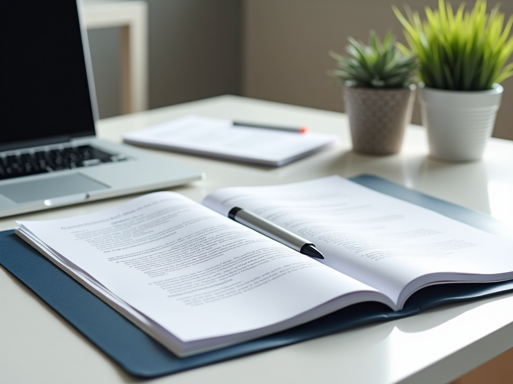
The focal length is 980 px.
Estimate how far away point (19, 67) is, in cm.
116.7
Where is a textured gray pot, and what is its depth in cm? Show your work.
Location: (378, 118)
Endpoints: (363, 152), (391, 88)
Size in the image = sqrt((391 - 363)^2 + (152 - 88)^2) = 70 px
Real size: about 8.9 cm
Distance = focal length * real size / size in the image = 980 * 8.9 / 70 = 124.6 cm
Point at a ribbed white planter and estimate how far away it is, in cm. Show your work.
Location: (458, 121)
Endpoints: (428, 137), (501, 95)
Size in the image = sqrt((501 - 428)^2 + (137 - 95)^2) = 84 px
Real size: about 10.6 cm
Distance = focal length * real size / size in the image = 980 * 10.6 / 84 = 123.7 cm
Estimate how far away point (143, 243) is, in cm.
93.4
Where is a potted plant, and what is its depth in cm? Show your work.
Location: (376, 92)
Endpoints: (370, 31), (382, 154)
Size in the image = sqrt((382 - 370)^2 + (154 - 31)^2) = 124 px
Real size: about 15.7 cm
Distance = focal length * real size / size in the image = 980 * 15.7 / 124 = 124.1 cm
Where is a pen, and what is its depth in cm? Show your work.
Location: (274, 232)
Endpoints: (230, 210), (323, 256)
Size in the image = sqrt((323 - 230)^2 + (256 - 210)^2) = 104 px
Real size: about 10.1 cm
Distance = focal length * real size / size in the image = 980 * 10.1 / 104 = 95.2 cm
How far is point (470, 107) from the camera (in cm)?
119.9
